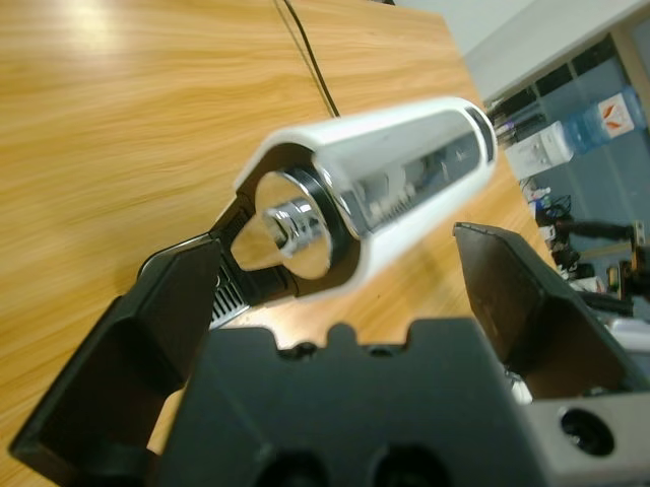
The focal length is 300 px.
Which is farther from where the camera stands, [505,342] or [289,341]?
[289,341]

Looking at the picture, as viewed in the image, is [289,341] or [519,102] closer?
[289,341]

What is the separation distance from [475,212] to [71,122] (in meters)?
0.697

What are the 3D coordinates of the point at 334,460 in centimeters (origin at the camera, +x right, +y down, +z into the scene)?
(0.0, 2.6, 3.9)

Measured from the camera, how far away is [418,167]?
17.7 centimetres

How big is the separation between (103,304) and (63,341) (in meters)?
0.037

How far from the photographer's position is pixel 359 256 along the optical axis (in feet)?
0.535

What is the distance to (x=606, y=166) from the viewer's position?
1987 millimetres

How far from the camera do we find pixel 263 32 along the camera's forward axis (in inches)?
16.64

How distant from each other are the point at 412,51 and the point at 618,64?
2.089 metres

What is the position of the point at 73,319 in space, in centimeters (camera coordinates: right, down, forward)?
(-20.5, 4.4, 23.7)

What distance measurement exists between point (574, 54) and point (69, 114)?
8.901 ft

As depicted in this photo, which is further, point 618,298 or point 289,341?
point 618,298

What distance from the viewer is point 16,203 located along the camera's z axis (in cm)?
23.1

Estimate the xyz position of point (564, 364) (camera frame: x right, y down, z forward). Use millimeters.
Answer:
(55, 24, 71)

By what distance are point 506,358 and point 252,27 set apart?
0.506 m

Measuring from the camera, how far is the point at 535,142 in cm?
182.0

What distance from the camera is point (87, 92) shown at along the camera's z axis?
0.912ft

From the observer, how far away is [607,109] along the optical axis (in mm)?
1581

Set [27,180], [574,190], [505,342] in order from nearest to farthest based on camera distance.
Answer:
[505,342], [27,180], [574,190]

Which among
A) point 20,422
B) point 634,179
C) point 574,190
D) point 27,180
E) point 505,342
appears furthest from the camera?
point 574,190

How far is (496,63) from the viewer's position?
6.614ft

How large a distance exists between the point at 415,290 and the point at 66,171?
1.496 ft
